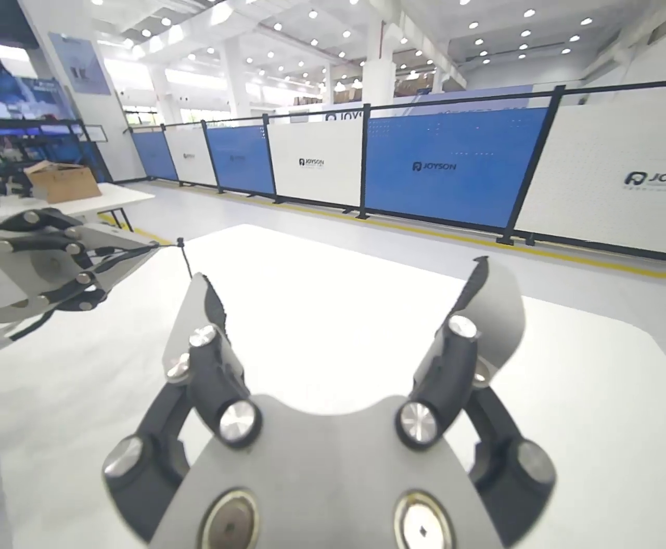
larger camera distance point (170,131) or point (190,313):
point (170,131)
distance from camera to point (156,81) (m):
4.03
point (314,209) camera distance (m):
2.65
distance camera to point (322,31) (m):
3.91
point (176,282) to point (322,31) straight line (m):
5.19
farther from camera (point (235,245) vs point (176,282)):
point (235,245)
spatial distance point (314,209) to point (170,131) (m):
2.80
